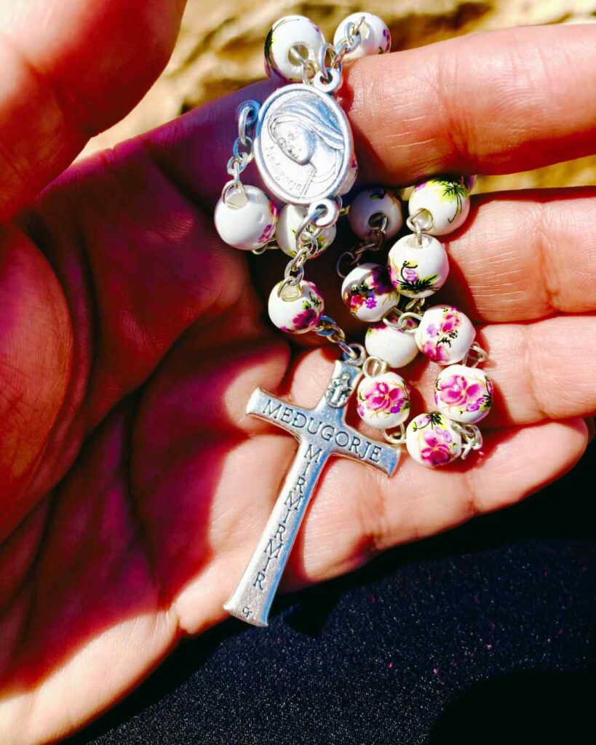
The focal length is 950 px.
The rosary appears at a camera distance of 0.127 meters.
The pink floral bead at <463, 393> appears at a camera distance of 0.127 meters.
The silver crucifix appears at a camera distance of 0.131 meters.
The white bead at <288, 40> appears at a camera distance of 0.122 meters.
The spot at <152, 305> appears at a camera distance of 0.124 meters.
